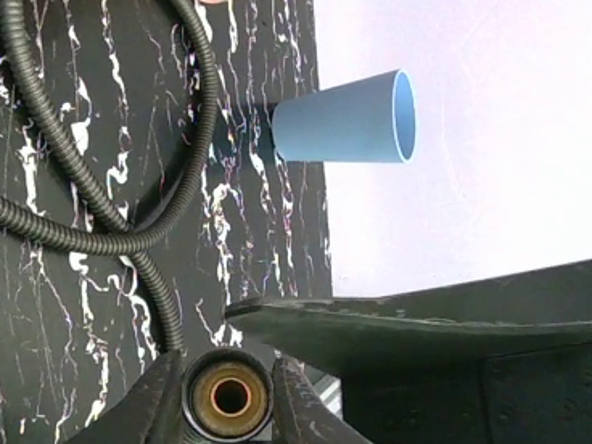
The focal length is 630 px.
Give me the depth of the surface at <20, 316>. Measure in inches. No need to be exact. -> 13 inches
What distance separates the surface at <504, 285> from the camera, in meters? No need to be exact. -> 0.20 meters
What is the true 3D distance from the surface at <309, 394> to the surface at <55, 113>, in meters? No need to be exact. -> 0.30 meters
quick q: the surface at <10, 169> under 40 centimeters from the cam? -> Yes
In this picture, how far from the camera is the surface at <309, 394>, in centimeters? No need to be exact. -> 11 centimeters
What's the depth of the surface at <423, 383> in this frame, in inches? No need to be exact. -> 9 inches
